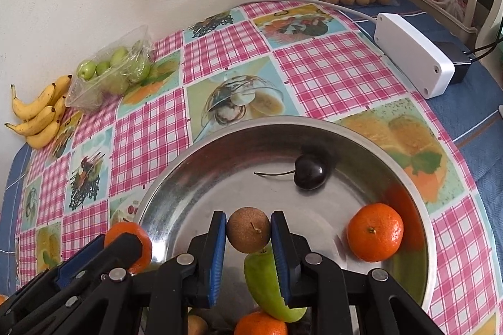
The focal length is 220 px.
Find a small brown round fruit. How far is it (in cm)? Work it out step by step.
Location: (248, 230)
Edge pixels: (248, 206), (248, 254)
Apparent span = 254 − 206 = 48 px
Actual span ≈ 2.6 cm
Depth = focal length × actual span ÷ apparent span = 220 × 2.6 ÷ 48 = 11.9 cm
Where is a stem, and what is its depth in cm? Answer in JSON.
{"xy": [277, 174], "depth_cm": 18.6}
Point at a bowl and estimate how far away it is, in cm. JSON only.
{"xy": [210, 172], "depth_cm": 19.4}
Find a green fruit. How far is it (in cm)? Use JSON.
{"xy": [265, 284], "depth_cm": 12.3}
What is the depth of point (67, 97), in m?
0.30
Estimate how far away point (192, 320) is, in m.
0.13
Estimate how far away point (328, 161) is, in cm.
16.7
